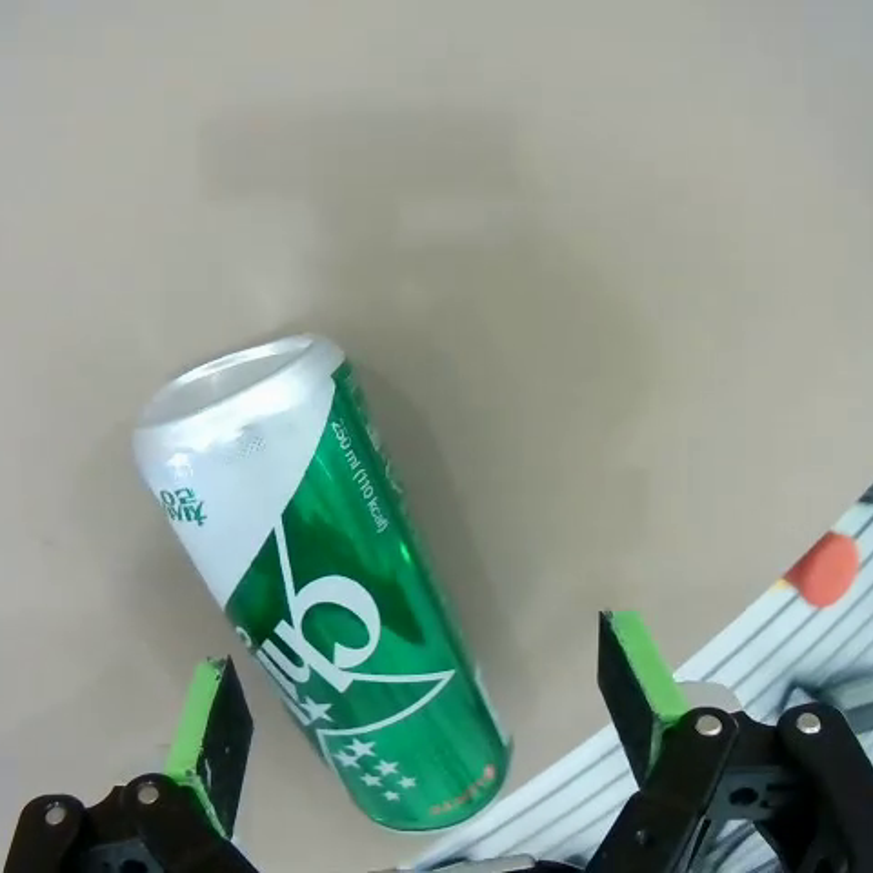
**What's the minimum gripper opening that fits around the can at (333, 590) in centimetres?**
4.5 centimetres

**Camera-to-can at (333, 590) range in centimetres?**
13.4 centimetres

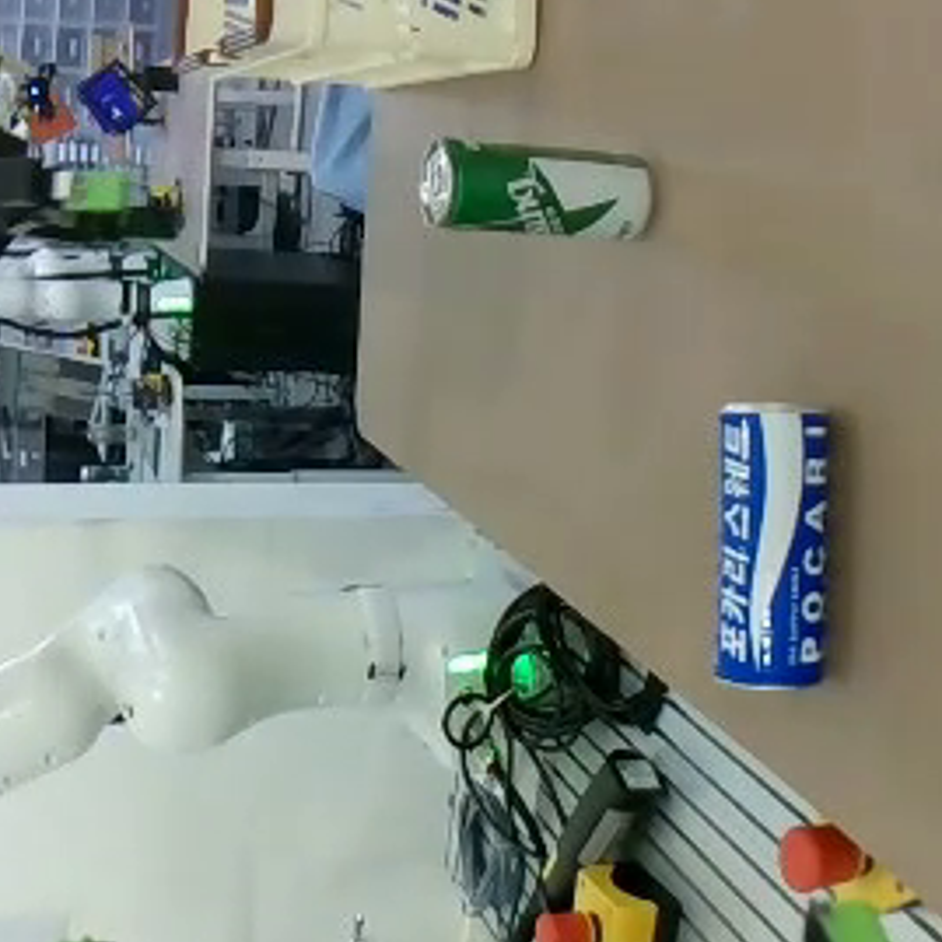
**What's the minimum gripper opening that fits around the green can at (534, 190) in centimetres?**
5.2 centimetres

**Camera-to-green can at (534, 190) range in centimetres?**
71.9 centimetres

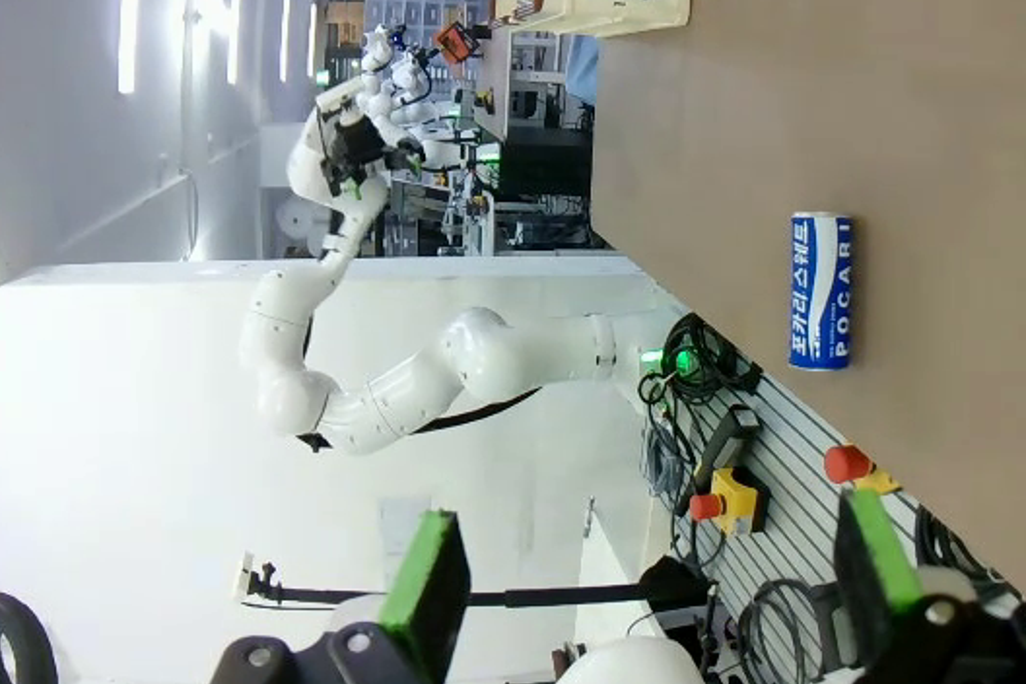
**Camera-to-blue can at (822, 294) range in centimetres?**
56.4 centimetres

